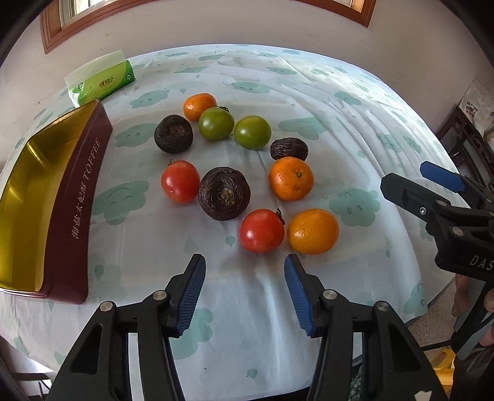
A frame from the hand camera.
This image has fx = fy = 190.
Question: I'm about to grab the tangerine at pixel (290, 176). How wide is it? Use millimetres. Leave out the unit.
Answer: 37

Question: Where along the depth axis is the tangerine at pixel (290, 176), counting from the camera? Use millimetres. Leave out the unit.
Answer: 144

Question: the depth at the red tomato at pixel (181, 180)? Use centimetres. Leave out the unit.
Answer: 13.7

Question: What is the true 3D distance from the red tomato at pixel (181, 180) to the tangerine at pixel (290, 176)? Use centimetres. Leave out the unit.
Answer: 8.4

